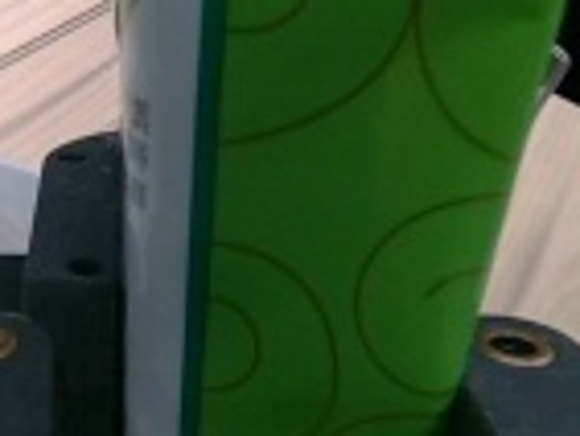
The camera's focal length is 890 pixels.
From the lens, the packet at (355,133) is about 6.1cm away.
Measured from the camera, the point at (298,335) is 6.9cm away.
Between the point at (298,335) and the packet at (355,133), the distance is 1.7cm.
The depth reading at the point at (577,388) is 7.8cm.
